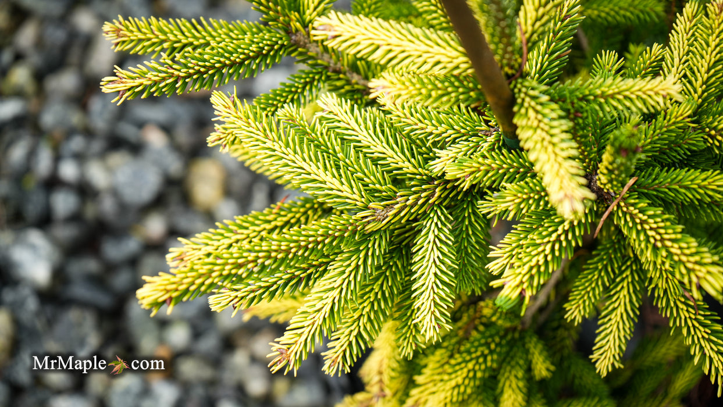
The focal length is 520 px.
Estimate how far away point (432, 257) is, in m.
0.192
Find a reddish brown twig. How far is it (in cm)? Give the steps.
Position in the image: (613, 204)
Edge pixels: (592, 237), (634, 176)
Size in pixels = sqrt((634 - 592)^2 + (237 - 176)^2) = 74 px
True size: about 2.6 cm
Distance = focal length * true size / size in pixels = 520 * 2.6 / 74 = 18.3 cm
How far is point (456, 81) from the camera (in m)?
0.169
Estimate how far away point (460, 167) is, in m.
0.187
